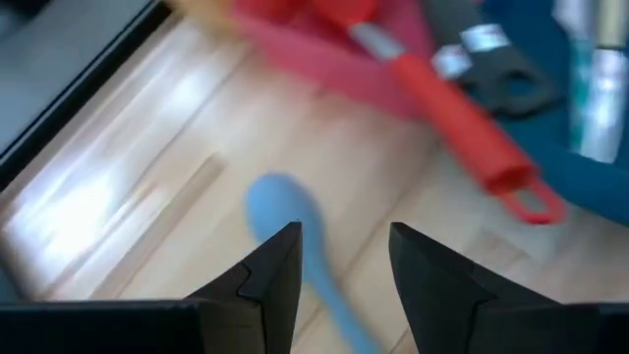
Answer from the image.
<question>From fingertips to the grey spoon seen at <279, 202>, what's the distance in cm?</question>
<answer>15</answer>
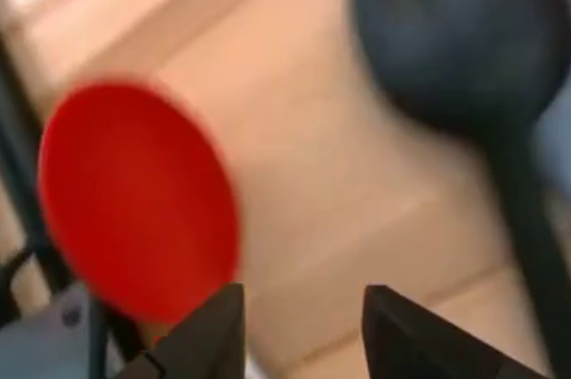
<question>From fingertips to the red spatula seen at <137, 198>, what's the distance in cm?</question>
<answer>13</answer>
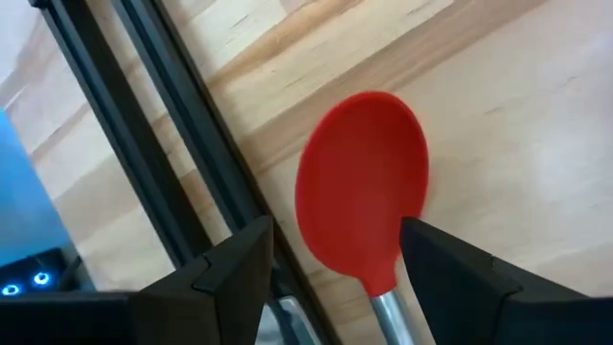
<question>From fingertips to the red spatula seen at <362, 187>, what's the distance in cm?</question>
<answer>5</answer>
